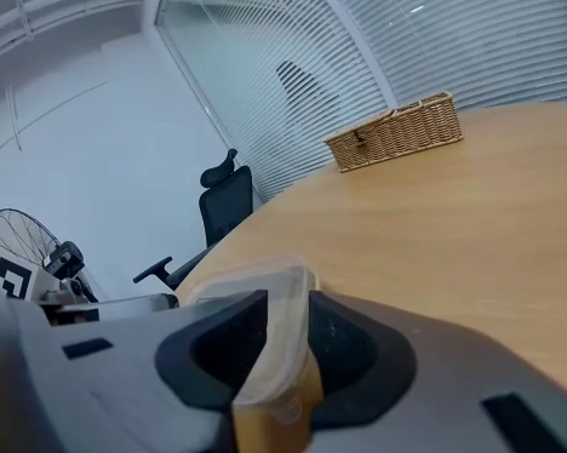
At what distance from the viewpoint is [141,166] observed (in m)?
1.118

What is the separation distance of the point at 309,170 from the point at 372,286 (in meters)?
0.872

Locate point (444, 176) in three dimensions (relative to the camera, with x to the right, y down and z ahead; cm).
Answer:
(24.9, -7.0, 22.1)

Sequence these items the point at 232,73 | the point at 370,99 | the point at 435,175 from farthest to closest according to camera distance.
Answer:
the point at 232,73, the point at 370,99, the point at 435,175

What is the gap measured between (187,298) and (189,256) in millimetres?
1161

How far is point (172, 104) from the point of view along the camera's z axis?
1155 millimetres

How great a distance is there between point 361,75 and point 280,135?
52.7 centimetres

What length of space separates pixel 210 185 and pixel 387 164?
1101 millimetres

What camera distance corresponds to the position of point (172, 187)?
4.070 feet

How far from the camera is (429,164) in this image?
0.873 feet

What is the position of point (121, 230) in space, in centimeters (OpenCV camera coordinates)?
(-117.6, 6.7, 109.1)

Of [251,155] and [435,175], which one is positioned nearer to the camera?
[435,175]

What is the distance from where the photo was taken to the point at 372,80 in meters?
0.479

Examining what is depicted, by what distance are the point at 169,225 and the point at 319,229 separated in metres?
1.316

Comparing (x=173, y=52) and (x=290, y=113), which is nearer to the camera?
(x=290, y=113)

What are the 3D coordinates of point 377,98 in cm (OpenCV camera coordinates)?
(34.2, -44.9, 51.5)

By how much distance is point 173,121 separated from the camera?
1179 millimetres

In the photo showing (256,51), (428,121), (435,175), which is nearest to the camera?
(435,175)

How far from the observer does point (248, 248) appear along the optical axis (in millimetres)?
405

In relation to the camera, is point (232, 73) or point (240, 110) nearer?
point (232, 73)

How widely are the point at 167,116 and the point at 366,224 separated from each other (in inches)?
64.01

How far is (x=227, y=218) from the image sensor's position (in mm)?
1081

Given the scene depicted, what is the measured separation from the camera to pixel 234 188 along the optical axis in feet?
3.360
